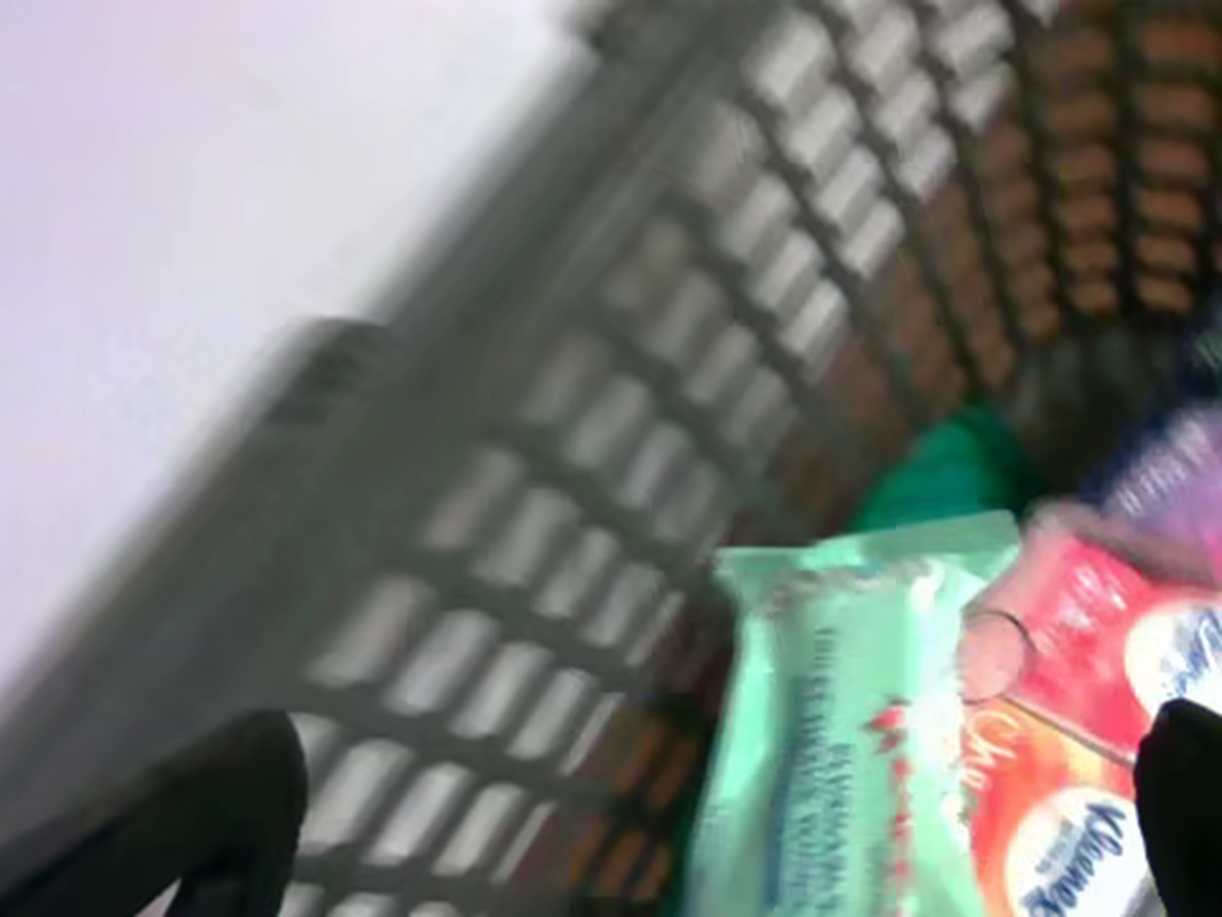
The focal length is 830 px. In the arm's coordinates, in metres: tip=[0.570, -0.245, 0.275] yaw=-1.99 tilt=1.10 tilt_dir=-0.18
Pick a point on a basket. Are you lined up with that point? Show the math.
Basket: pixel (866, 212)
Spot straight below the gripper: (960, 883)
Gap right in the image ≈ 0.005 m, after correcting for the viewing angle (in raw pixels, the point is left of the landing spot)
Gap up in the image ≈ 0.195 m
Image right, in the arm's axes = (cos(yaw), sin(yaw)) = (cos(-1.99), sin(-1.99)) = (-0.407, -0.913)
Image up, in the arm's axes = (-sin(yaw), cos(yaw)) = (0.913, -0.407)
Move = gap right × image right + gap up × image up = 0.005 × (-0.407, -0.913) + 0.195 × (0.913, -0.407) = (0.176, -0.084) m
New position = tip + move = (0.570, -0.245) + (0.176, -0.084) = (0.746, -0.329) m
Length of the move = √(0.176² + (-0.084)²) = 0.195 m
Lined up (within 0.02 m)? 0.195 ≥ 0.02, so no
